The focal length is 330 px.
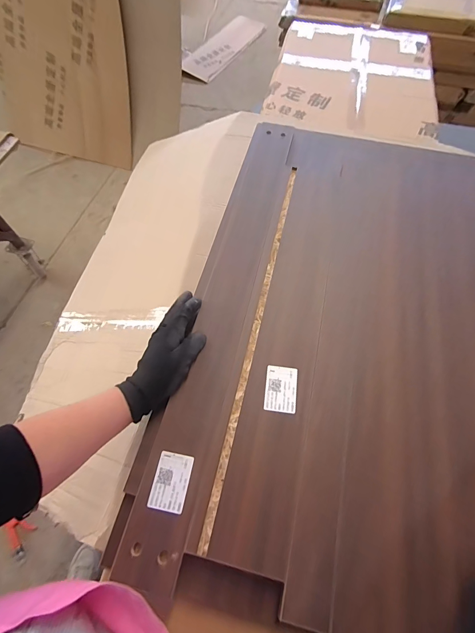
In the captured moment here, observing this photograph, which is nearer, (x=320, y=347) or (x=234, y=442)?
(x=234, y=442)

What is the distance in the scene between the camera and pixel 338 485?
379mm

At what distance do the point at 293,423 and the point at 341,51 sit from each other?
106.5 cm

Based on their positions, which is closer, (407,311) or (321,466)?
(321,466)

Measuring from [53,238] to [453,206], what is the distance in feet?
5.96

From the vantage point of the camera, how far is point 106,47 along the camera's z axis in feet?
5.63

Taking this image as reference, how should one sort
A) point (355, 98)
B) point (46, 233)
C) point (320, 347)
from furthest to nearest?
point (46, 233)
point (355, 98)
point (320, 347)

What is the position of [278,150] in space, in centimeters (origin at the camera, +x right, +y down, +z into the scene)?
(8.2, -32.9, 64.7)

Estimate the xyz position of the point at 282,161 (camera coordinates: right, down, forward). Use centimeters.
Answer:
(8.7, -30.0, 63.3)

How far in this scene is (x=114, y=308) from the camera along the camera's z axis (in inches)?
24.85

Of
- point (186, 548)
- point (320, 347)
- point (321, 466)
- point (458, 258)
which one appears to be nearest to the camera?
point (186, 548)

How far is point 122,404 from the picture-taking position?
0.38 meters

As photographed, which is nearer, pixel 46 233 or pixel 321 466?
pixel 321 466

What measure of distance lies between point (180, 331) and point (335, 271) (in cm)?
25.9

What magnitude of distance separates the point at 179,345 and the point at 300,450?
19.8 cm

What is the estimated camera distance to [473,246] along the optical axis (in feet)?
1.76

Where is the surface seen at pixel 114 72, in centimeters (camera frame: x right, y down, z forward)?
(-67.2, -132.9, 177.8)

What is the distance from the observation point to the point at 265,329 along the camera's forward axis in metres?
0.46

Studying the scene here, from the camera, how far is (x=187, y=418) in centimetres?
40.7

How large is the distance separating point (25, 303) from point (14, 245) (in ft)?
0.87

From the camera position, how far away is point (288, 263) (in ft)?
1.69

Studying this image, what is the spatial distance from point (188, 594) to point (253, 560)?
87mm

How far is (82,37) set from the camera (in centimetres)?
171.1
